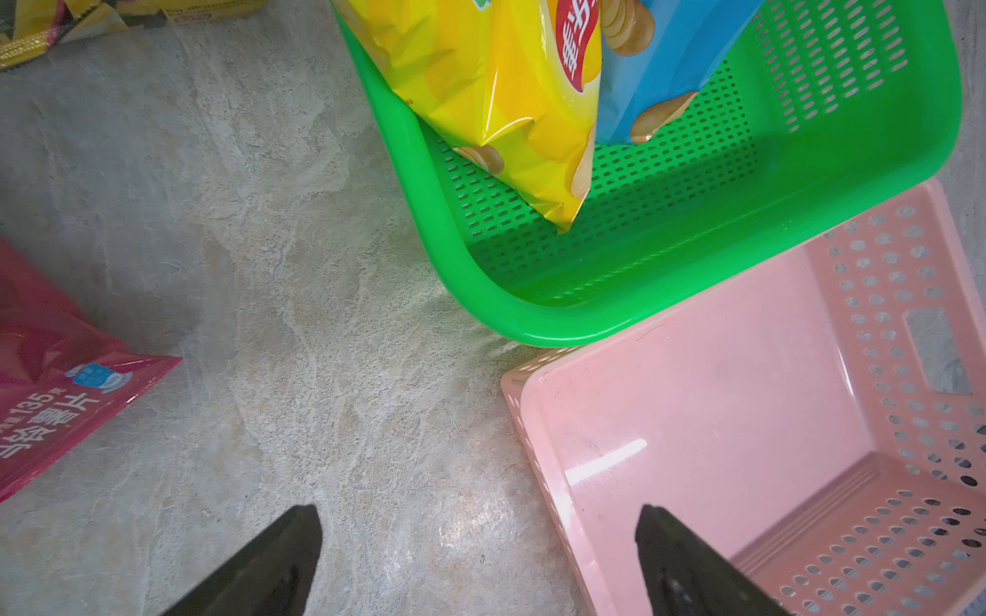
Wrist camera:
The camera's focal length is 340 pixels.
lateral delta fingertips to the magenta bag at (73, 375)
Answer in a sentence. Answer: The horizontal offset in the image from the tool tip to the magenta bag at (73, 375) is 6.8 inches left.
lateral delta fingertips to the pink basket at (758, 414)
Answer in a sentence. Answer: The horizontal offset in the image from the tool tip to the pink basket at (758, 414) is 9.2 inches right.
depth from camera for the magenta bag at (73, 375)
Answer in a sentence. Answer: In this image, the depth of the magenta bag at (73, 375) is roughly 5.8 inches.
How far away from the viewer does the pink basket at (758, 414) sit? Answer in a sentence. Answer: The photo places the pink basket at (758, 414) at a depth of 11.4 inches.
In the gripper frame, how far must I translate up or down so I'm aligned with the magenta bag at (73, 375)? Answer in a sentence. Answer: On the wrist cam picture, the magenta bag at (73, 375) is away from where the fingers aim, vertically, by 0.1 inches up.
